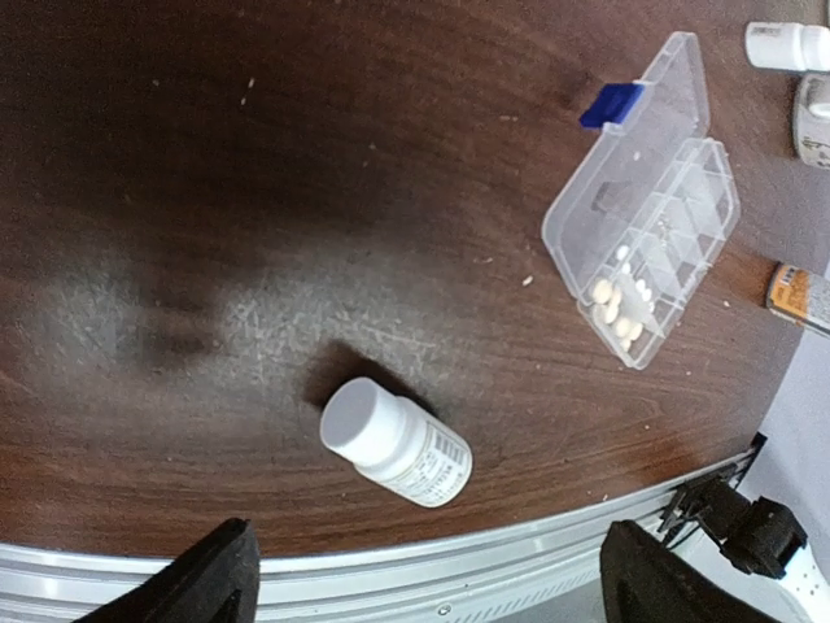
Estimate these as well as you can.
1. If you flipped this picture across its vertical axis, on which side of the bottle seen at <396, 444> would the blue latch be: right or left?
left
2. To stop the white cap seen at <365, 418> from being pushed sideways into the blue latch, which side of the white cap seen at <365, 418> should a stopper go on, right or left, as the camera sees it?
right
